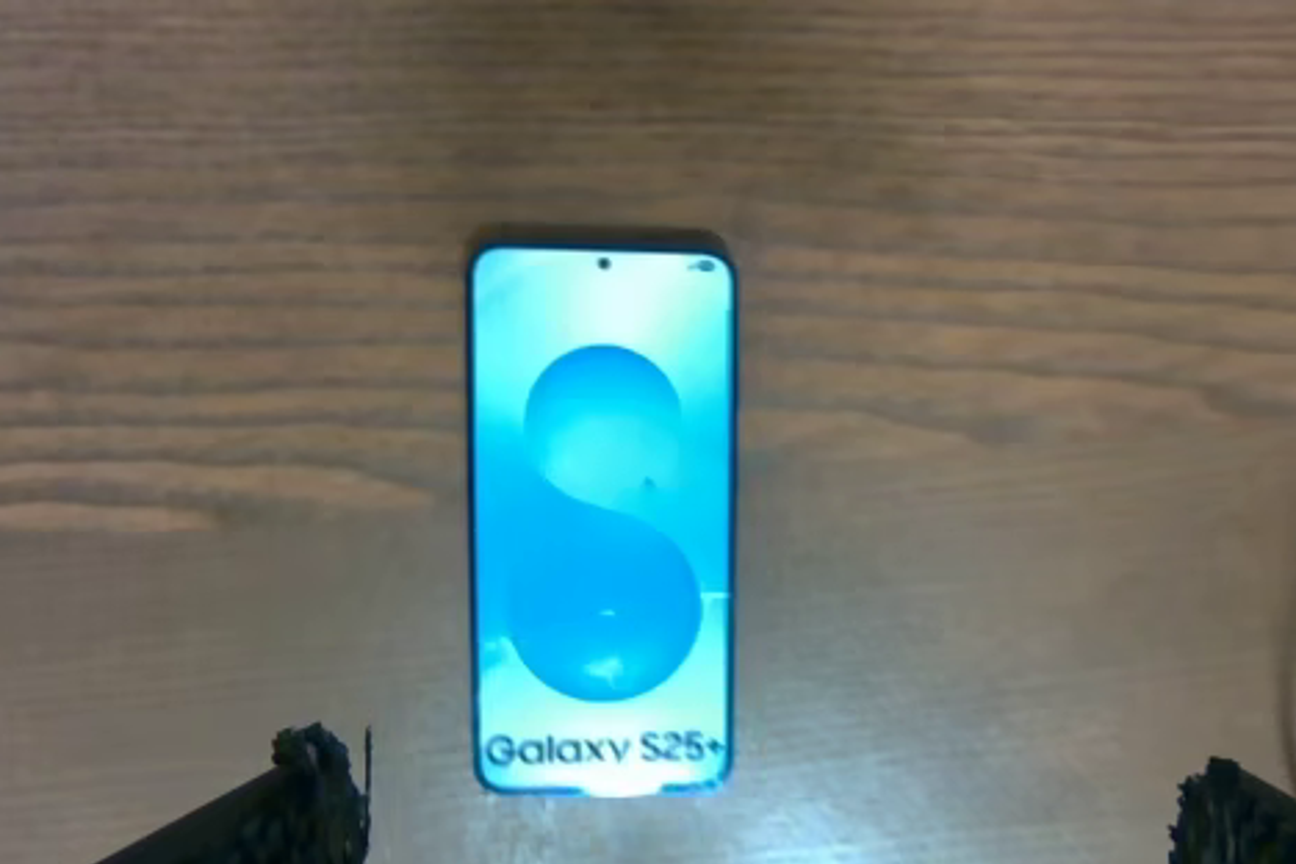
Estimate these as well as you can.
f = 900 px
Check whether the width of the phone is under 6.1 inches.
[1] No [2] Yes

2

